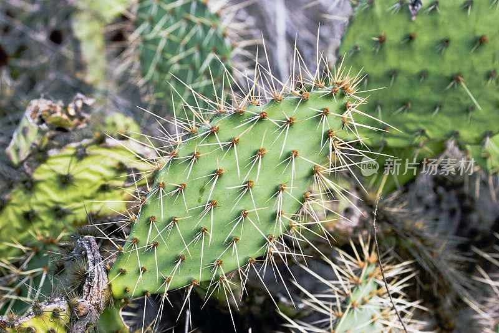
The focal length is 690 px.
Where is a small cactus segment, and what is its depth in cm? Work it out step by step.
Pixel: (238, 184)
Edge pixels: (115, 297), (354, 81)
Apparent size = √((354 − 115)² + (297 − 81)²) = 322 px
Physical size ≈ 20.0 cm
Distance from the camera = focal length × physical size / apparent size = 690 × 20.0 / 322 = 42.9 cm
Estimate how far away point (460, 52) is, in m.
0.518
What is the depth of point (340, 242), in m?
0.551
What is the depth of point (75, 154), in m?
0.519
